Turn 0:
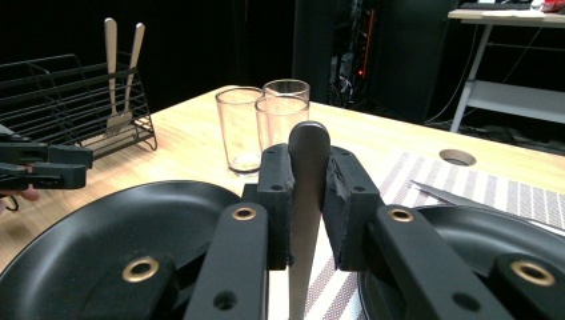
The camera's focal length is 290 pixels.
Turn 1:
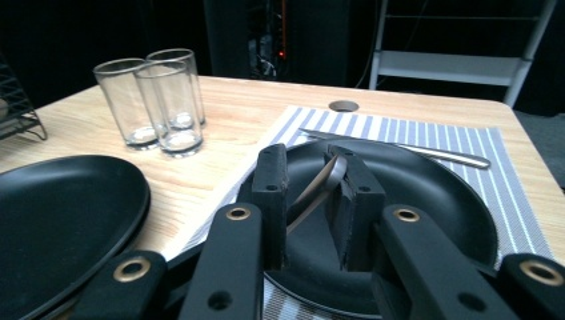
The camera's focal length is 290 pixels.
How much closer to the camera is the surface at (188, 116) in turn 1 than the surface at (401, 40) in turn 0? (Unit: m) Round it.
1.3 meters
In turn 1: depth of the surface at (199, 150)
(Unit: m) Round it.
0.4 meters
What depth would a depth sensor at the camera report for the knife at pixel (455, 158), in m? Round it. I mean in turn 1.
0.3 meters
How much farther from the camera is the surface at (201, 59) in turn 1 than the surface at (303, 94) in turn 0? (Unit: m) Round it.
1.2 meters
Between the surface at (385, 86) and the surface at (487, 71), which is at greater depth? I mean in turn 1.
The surface at (385, 86)
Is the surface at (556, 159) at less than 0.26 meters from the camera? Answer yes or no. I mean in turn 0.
No
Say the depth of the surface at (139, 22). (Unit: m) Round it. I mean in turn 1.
1.4 meters
